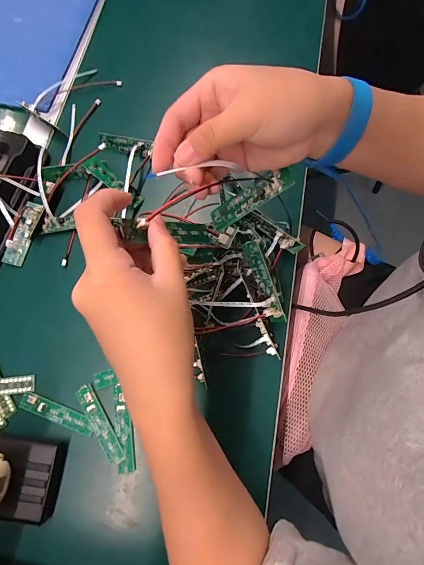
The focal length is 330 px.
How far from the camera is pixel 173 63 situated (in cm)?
48.8

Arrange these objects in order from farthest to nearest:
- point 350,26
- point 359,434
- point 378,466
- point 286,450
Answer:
point 350,26, point 286,450, point 359,434, point 378,466

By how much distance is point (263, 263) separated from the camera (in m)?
0.308

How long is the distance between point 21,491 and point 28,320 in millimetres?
171

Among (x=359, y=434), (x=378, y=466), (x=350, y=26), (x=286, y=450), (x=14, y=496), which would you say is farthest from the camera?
(x=350, y=26)

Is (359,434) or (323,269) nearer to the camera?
(359,434)

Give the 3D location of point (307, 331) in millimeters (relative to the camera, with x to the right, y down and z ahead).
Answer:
(119, 61, 405)

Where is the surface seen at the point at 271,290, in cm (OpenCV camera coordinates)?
(5.7, 0.7, 31.3)

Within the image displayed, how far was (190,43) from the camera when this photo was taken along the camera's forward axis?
0.496 m

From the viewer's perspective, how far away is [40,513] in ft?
0.971

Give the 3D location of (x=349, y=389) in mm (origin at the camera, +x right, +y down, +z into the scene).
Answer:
(129, 100, 305)

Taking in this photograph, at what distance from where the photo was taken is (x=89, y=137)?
0.441 meters

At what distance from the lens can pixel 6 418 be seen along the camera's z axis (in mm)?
339

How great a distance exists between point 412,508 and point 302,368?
21.7 centimetres

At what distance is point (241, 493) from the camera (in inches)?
9.99

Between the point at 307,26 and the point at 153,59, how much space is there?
0.242m

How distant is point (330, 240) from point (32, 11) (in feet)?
1.952

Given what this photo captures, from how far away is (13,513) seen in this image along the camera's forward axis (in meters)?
0.299

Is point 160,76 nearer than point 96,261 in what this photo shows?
No

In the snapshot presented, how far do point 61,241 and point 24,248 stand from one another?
4.4 centimetres

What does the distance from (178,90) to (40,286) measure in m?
0.341

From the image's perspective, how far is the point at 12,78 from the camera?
479 mm
